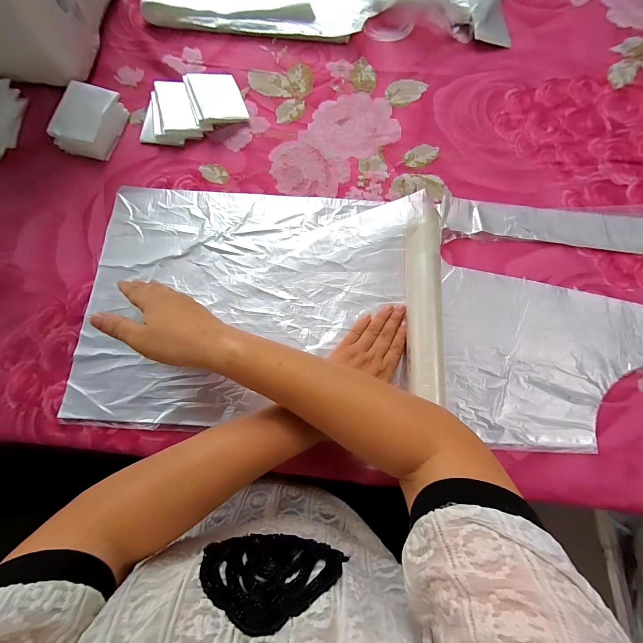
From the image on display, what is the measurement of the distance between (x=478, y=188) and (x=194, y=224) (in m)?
0.379

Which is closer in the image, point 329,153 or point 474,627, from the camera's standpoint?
point 474,627

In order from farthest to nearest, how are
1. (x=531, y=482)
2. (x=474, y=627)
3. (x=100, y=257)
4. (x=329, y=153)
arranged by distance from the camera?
(x=329, y=153) → (x=100, y=257) → (x=531, y=482) → (x=474, y=627)

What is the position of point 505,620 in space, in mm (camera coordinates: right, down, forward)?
(85, 138, 143)

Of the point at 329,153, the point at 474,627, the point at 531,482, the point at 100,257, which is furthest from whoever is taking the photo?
the point at 329,153

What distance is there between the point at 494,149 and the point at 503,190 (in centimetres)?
6.4

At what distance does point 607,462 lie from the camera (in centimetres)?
32.7

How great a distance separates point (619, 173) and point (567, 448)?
0.369 m

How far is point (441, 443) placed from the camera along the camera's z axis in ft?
0.697

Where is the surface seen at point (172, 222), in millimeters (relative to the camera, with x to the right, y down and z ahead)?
(-191, -127, 398)

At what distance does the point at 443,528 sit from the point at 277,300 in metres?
0.272

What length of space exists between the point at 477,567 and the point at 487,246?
346 millimetres

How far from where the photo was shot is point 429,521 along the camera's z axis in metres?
0.186

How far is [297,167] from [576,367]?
16.57 inches

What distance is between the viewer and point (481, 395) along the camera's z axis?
0.348 metres

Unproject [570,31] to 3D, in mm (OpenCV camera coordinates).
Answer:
(380, -443, 473)

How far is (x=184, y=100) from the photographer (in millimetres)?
416

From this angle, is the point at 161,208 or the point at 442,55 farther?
the point at 442,55

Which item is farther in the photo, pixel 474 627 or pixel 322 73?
pixel 322 73

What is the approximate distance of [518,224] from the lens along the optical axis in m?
0.396

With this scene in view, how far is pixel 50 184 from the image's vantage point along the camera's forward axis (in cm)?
39.7

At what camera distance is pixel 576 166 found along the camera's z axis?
415mm

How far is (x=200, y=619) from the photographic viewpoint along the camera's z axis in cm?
18.0
